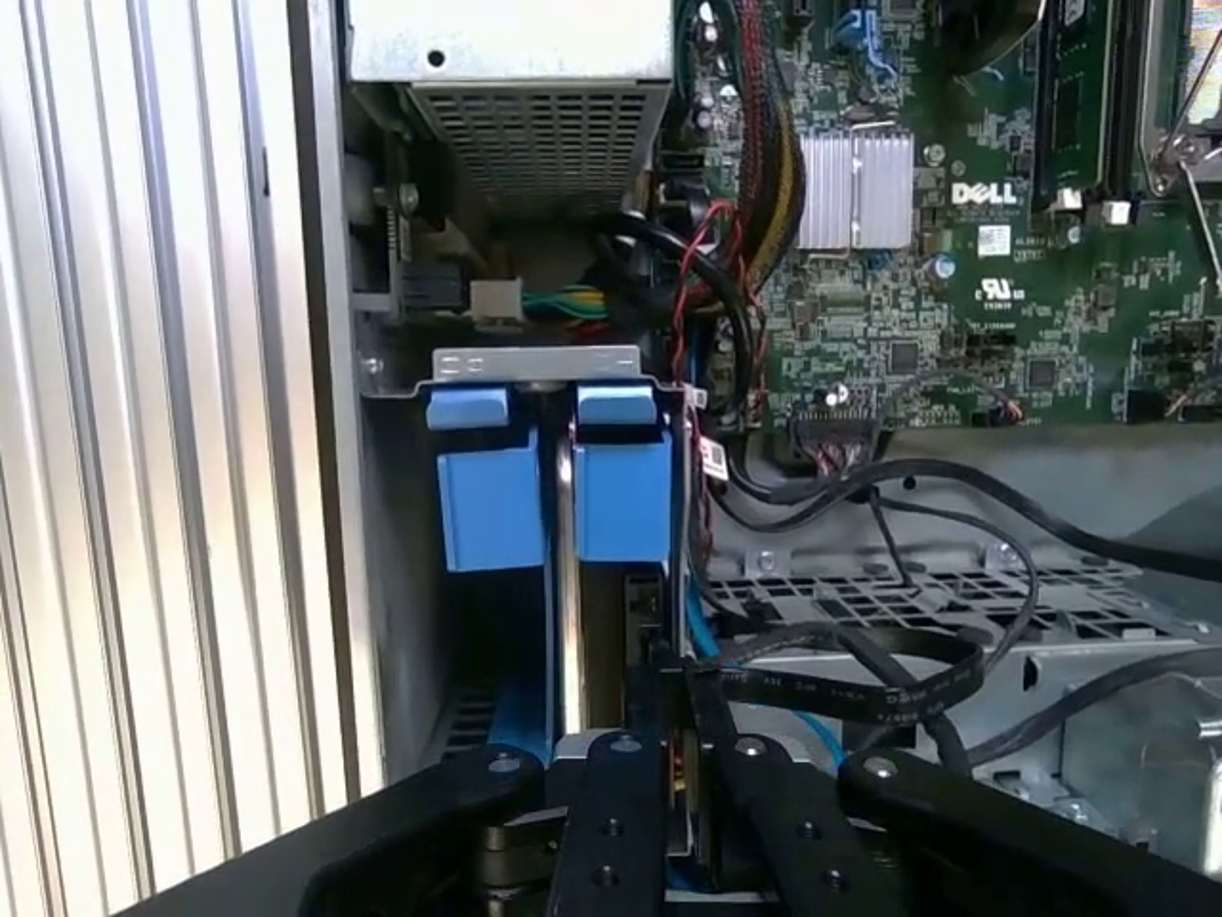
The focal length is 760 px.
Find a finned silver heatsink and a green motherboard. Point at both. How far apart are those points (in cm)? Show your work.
Finned silver heatsink: at (860, 170), depth ≈ 28.7 cm
Green motherboard: at (1079, 314), depth ≈ 30.6 cm
Offset in the image plane ≈ 10.9 cm
Depth offset = 30.6 − 28.7 = 1.9 cm
Total distance = √(offset in the image plane² + depth offset²) = √(10.9² + 1.9²) = 11.1 cm
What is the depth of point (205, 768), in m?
0.325
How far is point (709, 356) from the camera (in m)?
0.273
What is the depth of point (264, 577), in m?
0.319
